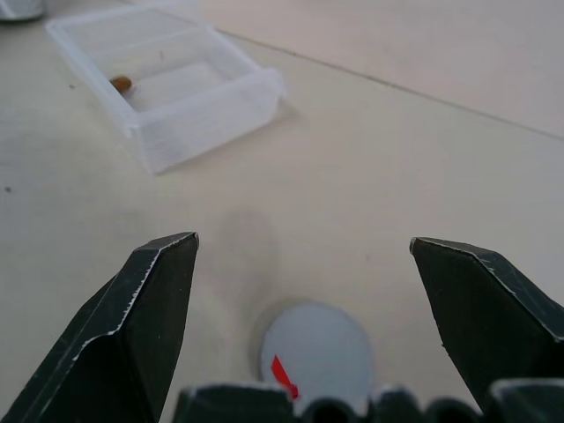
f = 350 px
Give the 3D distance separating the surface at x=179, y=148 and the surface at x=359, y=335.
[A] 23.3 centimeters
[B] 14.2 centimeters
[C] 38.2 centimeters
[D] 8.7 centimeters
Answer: [B] 14.2 centimeters
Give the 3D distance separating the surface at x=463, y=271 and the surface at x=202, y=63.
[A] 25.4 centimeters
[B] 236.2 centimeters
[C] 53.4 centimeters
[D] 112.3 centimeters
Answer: [A] 25.4 centimeters
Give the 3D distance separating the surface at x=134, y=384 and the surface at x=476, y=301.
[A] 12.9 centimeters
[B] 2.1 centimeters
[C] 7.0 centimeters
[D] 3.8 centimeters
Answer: [C] 7.0 centimeters
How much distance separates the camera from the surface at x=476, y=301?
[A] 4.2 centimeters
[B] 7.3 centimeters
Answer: [B] 7.3 centimeters
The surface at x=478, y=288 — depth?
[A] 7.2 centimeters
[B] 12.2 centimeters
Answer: [A] 7.2 centimeters
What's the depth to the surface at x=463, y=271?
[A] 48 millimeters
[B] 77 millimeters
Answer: [B] 77 millimeters
